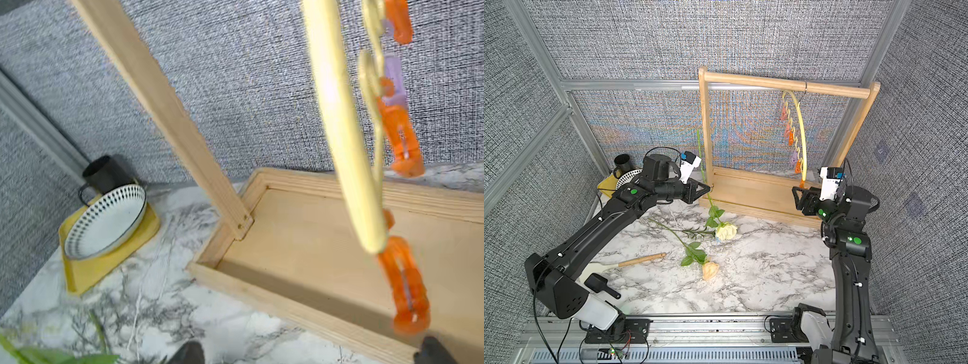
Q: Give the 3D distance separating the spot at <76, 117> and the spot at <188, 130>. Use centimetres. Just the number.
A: 49
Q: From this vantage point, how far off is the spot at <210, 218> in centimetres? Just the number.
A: 73
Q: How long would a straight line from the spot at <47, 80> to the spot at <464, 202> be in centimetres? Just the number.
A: 89
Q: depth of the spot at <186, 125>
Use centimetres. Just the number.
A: 50
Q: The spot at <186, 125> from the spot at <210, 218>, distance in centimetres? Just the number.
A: 28
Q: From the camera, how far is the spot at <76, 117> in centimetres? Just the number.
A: 88
